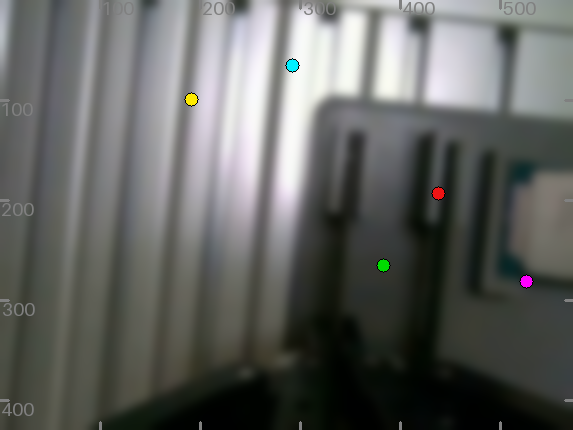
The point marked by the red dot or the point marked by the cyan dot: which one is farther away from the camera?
The point marked by the cyan dot.
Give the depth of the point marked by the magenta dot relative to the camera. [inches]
Looks like 6.6 in.
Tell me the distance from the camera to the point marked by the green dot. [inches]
6.7 in.
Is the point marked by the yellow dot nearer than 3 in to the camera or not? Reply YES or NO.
NO
